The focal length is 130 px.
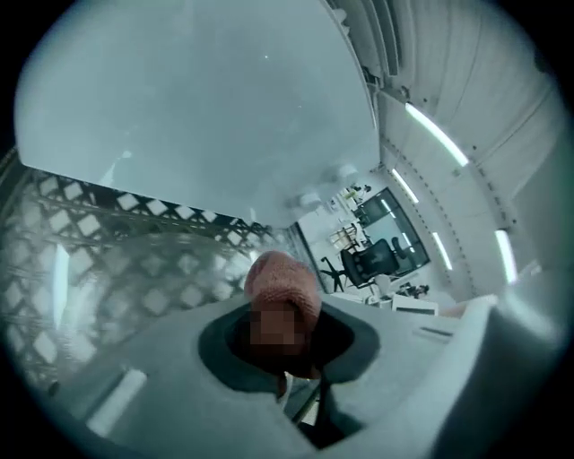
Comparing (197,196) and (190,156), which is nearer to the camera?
(190,156)

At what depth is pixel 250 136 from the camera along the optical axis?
0.364ft

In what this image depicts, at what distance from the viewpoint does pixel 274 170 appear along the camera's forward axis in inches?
6.27

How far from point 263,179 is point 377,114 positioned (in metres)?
3.660

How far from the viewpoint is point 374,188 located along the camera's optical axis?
16.074ft

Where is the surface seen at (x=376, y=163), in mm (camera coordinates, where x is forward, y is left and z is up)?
(206, -161, 113)

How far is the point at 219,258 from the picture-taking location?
17.3 cm

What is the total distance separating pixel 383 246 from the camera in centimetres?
179.1

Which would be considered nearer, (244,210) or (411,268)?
(244,210)

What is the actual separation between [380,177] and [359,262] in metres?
4.726

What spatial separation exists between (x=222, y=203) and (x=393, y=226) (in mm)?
6308

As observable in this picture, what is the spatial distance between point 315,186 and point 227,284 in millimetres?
199

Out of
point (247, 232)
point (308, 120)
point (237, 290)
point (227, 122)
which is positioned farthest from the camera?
point (247, 232)

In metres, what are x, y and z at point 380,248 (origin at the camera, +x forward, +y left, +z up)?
(1.805, -1.417, -0.346)

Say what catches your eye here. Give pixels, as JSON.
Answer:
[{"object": "cloth", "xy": [282, 281]}, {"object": "blurred plate", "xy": [81, 269]}]

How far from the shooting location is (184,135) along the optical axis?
0.085 m

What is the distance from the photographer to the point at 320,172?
0.617ft

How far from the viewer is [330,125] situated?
0.123 meters
